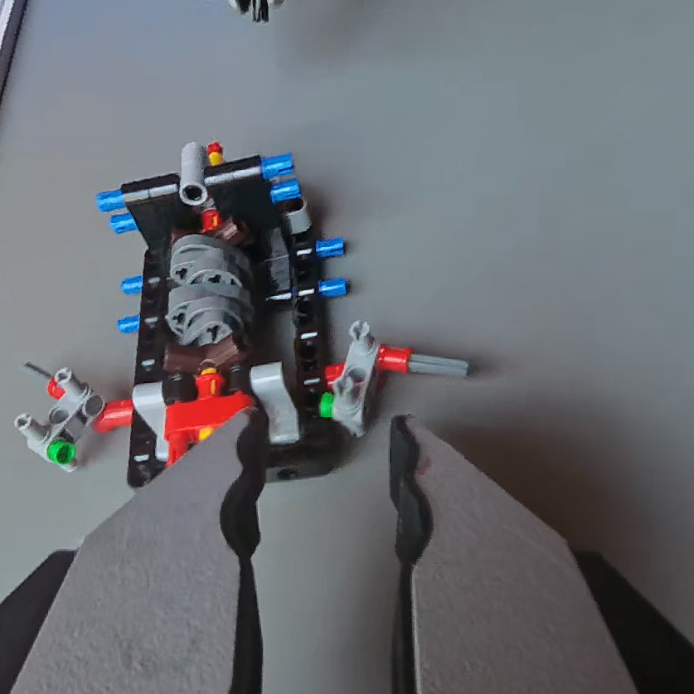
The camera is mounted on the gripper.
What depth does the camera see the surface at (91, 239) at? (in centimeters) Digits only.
24.5
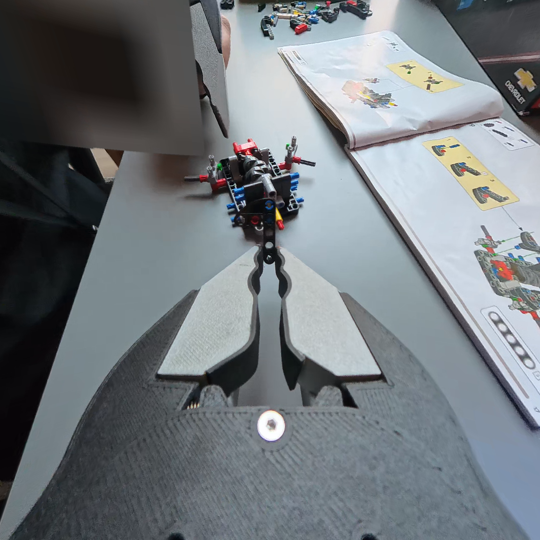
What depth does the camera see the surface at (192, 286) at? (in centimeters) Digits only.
18.7
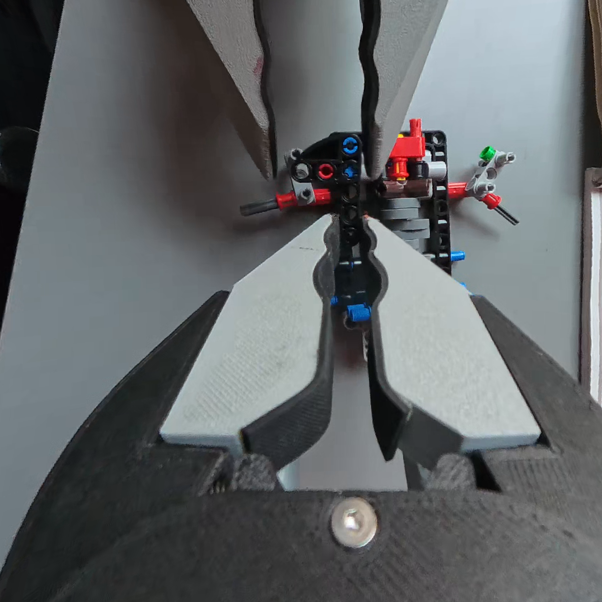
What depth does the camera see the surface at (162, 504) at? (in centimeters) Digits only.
6.2
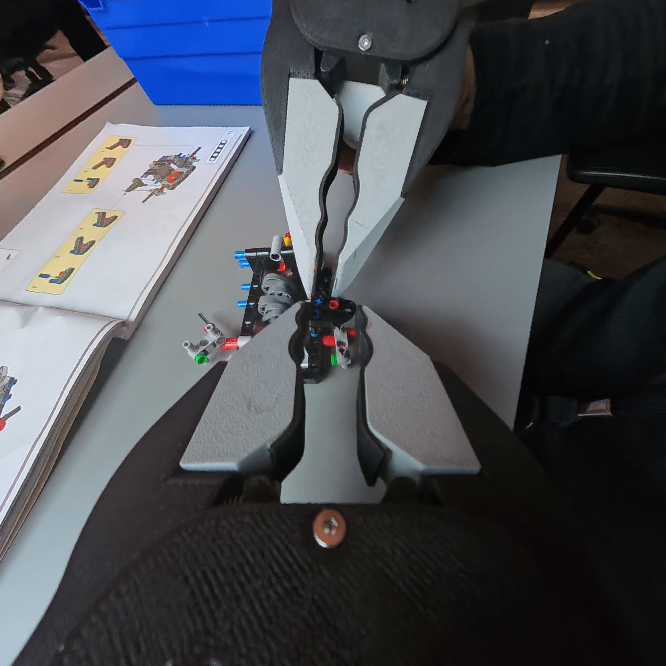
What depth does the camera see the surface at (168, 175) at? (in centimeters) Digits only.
29.3
